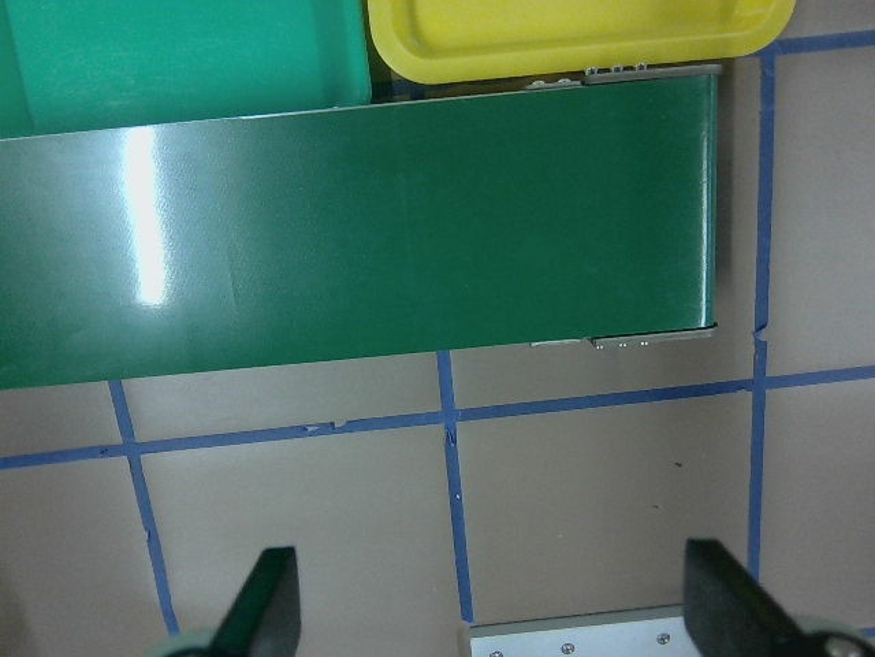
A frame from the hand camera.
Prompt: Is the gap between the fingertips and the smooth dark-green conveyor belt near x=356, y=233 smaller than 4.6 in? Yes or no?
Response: No.

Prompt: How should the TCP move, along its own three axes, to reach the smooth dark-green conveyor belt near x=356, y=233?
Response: Left by 2.5 in / up by 3.5 in / forward by 9.1 in.

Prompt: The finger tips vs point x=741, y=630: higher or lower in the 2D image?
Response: Higher.

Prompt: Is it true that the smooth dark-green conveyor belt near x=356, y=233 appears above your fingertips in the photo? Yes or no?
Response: Yes.

